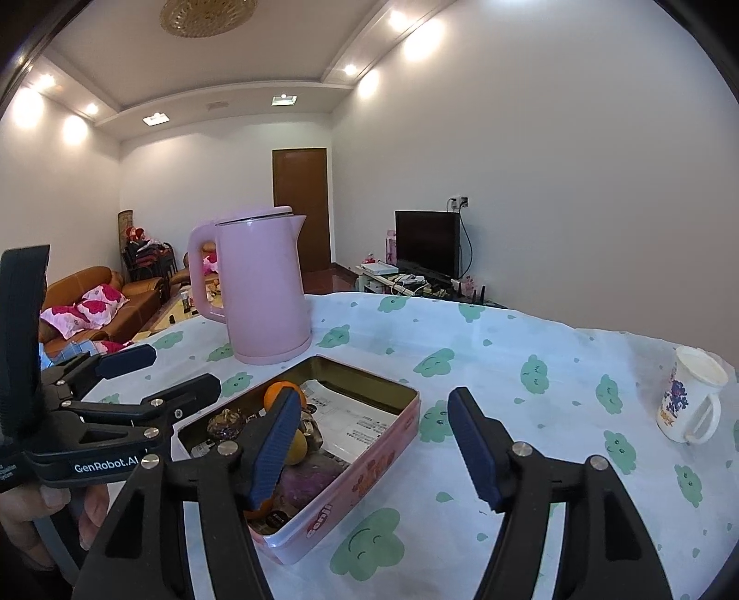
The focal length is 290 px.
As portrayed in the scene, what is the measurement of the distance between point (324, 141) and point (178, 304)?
3.48 meters

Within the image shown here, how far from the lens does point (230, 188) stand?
351.9cm

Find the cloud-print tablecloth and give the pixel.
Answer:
(531, 439)

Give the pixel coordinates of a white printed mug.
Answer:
[688,402]

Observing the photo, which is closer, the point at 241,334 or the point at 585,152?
the point at 241,334

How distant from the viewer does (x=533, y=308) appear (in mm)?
1379

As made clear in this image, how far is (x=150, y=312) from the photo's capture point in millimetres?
2258

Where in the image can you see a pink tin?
[370,466]

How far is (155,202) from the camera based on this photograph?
9.991 feet

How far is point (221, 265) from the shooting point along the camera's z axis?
0.38m

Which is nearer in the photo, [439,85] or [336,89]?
[439,85]

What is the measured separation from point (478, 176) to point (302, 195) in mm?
3197

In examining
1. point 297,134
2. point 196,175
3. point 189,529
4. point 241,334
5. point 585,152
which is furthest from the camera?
point 297,134

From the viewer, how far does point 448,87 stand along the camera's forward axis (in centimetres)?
150.0

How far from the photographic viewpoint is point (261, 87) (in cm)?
249.1

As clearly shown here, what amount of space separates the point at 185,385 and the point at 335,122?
4.64 metres

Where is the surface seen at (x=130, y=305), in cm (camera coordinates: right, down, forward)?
(-238.7, -12.6, 203.4)

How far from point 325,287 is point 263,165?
2.20 meters

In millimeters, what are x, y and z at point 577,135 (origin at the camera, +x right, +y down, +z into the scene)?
(963, -864, 866)

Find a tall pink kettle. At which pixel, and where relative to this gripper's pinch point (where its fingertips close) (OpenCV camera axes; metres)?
(263, 286), offset (-0.156, -0.081, 0.250)

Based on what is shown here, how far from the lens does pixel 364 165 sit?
9.732 feet
